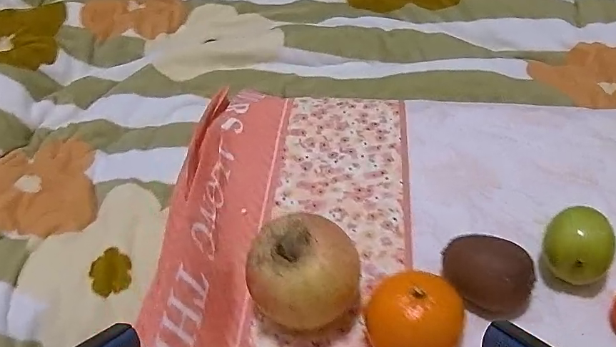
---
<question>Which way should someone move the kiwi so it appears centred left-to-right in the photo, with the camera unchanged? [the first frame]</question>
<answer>Left.</answer>
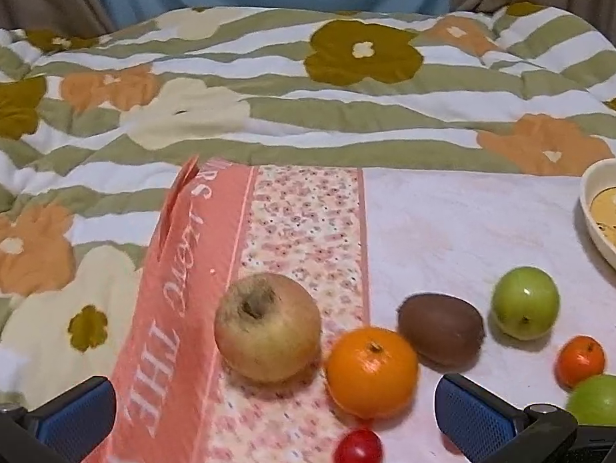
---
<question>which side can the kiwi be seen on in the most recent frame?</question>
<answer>Right.</answer>
